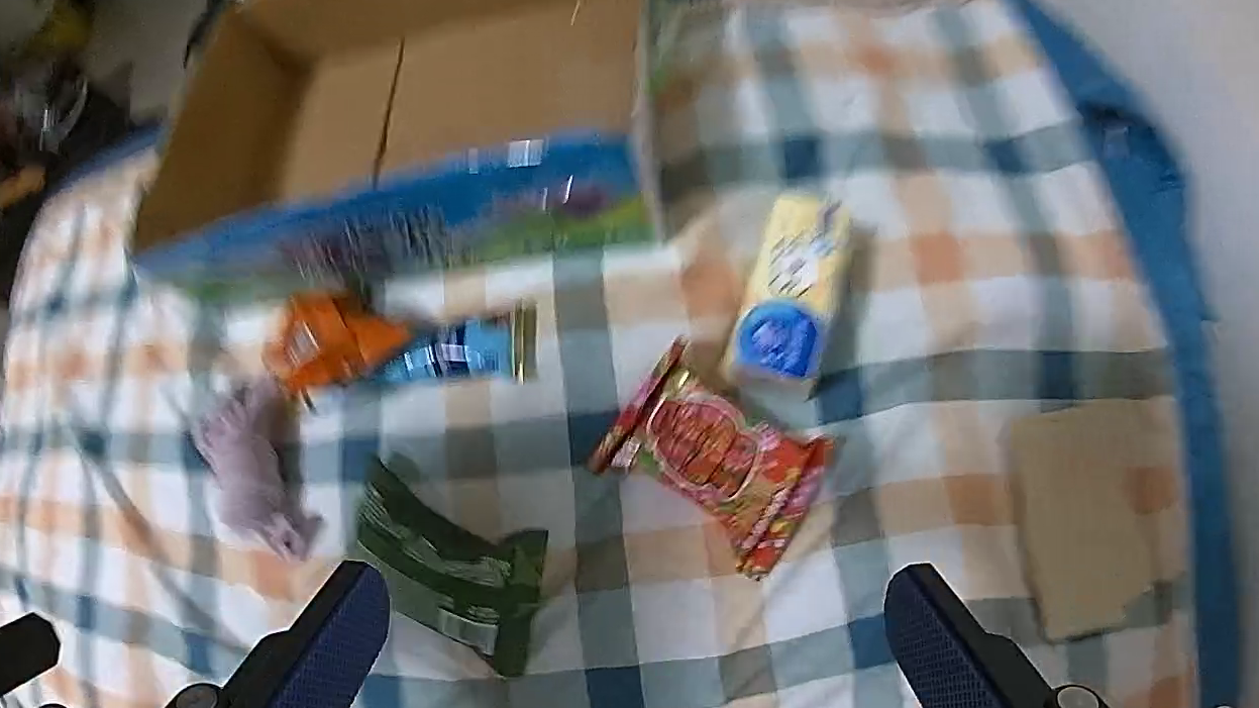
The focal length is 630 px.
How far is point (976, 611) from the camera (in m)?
0.324
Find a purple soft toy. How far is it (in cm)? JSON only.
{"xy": [248, 473], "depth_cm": 35.3}
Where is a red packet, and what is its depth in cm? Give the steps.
Position in the image: (721, 465)
Opposite edges: (628, 404), (805, 519)
Size in the image = √((805 − 628)² + (519 − 404)²) = 211 px
Physical size ≈ 12.0 cm
Depth = focal length × physical size / size in the image = 630 × 12.0 / 211 = 35.8 cm
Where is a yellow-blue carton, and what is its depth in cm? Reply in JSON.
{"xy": [793, 301], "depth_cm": 32.7}
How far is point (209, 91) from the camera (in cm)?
35.8
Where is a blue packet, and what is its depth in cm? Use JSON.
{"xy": [468, 348], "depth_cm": 38.2}
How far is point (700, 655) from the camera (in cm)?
33.6
